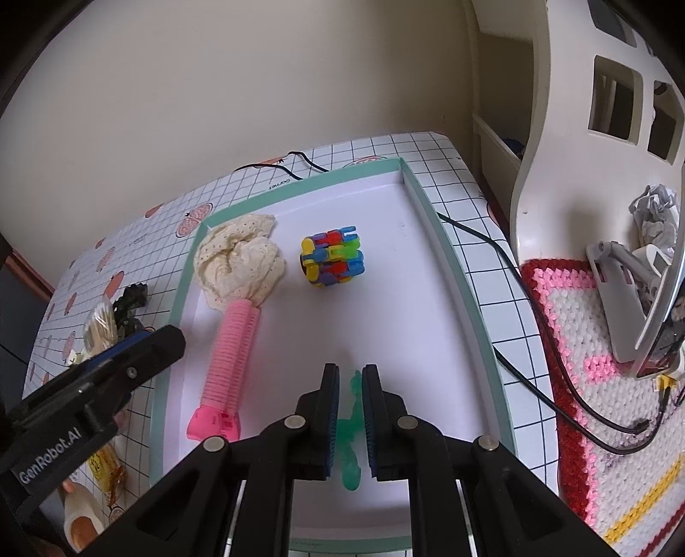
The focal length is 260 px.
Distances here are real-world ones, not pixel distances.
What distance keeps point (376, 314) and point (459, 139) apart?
41.2 centimetres

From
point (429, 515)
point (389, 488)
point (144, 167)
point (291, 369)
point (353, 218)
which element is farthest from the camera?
point (144, 167)

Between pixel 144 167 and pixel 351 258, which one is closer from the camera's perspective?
pixel 351 258

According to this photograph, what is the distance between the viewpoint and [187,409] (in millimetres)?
176

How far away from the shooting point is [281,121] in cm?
37.8

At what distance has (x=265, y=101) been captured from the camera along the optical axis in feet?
1.12

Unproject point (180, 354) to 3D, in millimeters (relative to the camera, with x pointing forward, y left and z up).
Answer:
(118, 89, -28)

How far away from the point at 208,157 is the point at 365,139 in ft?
1.07

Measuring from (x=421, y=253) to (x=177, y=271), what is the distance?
0.29 m

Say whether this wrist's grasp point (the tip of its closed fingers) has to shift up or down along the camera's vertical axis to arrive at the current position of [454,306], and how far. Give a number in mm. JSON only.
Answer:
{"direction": "up", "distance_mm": 34}

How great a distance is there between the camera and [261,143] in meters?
0.41

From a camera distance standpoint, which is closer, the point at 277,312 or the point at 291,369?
the point at 291,369

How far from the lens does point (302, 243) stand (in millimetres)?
185

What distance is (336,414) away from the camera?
0.308ft

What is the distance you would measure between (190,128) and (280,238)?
1.264ft

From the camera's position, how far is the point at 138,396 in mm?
196

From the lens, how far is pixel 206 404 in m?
0.14

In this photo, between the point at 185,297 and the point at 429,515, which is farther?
the point at 185,297

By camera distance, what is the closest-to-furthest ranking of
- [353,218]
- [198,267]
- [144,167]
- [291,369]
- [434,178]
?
[291,369] < [198,267] < [353,218] < [434,178] < [144,167]

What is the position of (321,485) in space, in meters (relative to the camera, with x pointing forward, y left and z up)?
(0.131, 0.015, -0.111)

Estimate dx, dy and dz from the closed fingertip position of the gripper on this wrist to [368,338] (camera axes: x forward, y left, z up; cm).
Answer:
(4.6, -1.3, 1.2)

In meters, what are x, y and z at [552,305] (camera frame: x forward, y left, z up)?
(0.162, -0.163, -0.003)

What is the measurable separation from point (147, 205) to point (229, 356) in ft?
2.05

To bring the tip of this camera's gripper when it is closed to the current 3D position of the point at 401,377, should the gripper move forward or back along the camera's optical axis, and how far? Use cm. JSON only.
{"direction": "forward", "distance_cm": 2.7}

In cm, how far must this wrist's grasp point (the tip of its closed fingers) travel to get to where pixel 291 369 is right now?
6.2

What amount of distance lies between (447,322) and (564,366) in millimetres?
99

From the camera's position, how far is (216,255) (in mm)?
205
